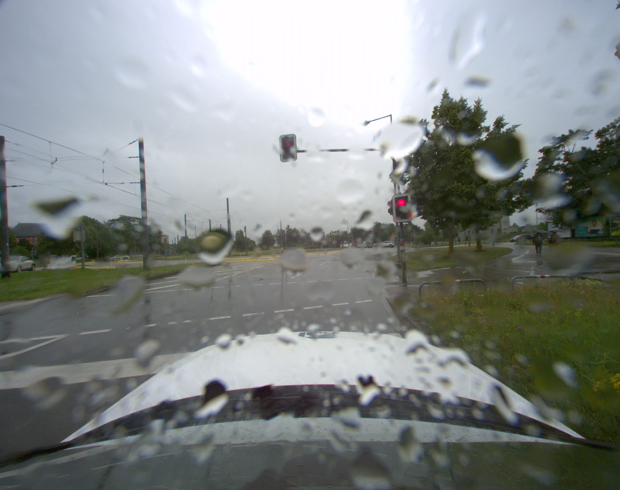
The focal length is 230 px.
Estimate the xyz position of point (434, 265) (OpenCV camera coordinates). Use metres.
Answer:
(6.53, 1.19, 12.62)

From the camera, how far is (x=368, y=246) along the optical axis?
6216cm

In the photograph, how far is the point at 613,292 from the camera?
13.9 ft

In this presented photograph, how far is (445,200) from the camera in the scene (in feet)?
46.3

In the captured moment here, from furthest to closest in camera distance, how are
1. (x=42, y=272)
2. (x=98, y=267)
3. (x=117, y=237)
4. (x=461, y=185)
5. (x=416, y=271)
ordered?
(x=117, y=237) → (x=98, y=267) → (x=42, y=272) → (x=461, y=185) → (x=416, y=271)

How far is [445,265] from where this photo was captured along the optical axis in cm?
1258

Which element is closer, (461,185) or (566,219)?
(461,185)

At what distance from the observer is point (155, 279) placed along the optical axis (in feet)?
35.7

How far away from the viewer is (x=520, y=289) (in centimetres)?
495

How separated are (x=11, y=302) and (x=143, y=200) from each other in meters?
8.68

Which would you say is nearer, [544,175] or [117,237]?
[544,175]

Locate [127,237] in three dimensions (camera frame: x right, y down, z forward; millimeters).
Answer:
(-57183, -1746, 70902)

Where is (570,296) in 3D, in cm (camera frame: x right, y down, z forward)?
(442, 89, 400)

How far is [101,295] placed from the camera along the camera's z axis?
26.8ft

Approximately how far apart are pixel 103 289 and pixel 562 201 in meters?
53.4

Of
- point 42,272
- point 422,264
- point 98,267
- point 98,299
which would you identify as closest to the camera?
point 98,299

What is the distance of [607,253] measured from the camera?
46.5 ft

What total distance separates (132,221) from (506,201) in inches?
3573

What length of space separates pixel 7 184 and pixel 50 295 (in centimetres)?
1357

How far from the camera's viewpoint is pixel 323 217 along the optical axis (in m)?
45.6

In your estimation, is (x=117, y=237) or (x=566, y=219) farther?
(x=117, y=237)

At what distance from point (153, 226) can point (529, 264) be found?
8727cm

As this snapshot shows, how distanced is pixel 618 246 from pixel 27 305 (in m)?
36.4
